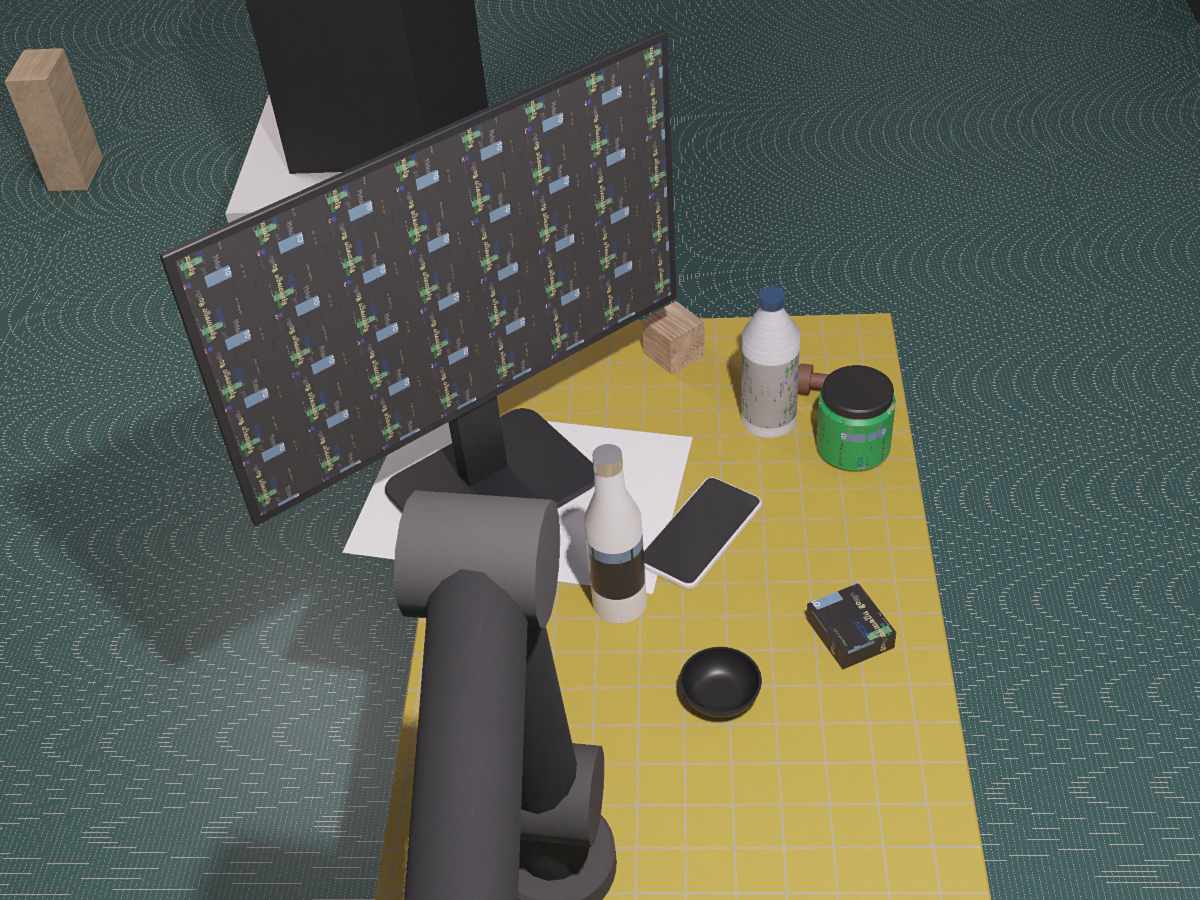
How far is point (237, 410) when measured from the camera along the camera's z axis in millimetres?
1427

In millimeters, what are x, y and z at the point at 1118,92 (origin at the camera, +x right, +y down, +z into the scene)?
(1229, -847, 3427)

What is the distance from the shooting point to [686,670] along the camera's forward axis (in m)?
1.499

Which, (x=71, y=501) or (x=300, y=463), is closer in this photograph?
(x=300, y=463)

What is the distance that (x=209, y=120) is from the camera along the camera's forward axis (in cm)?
360.1

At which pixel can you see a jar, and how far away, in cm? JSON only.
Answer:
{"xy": [855, 417], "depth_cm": 165.4}

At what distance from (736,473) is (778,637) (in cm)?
24.9

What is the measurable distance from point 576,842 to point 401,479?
615 mm

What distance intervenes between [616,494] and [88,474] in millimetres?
1606

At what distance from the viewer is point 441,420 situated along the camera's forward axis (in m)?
1.616

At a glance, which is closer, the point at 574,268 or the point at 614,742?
the point at 614,742

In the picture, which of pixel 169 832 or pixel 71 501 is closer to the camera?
pixel 169 832

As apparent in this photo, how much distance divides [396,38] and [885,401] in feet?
3.976

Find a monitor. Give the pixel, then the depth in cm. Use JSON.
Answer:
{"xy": [438, 291], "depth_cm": 150.6}

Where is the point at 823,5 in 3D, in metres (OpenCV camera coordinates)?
(0.589, -1.172, 3.812)

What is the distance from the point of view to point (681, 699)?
1501 mm

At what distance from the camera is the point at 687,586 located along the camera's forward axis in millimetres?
1600

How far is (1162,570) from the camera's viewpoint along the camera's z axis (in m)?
2.400

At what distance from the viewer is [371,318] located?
1469mm
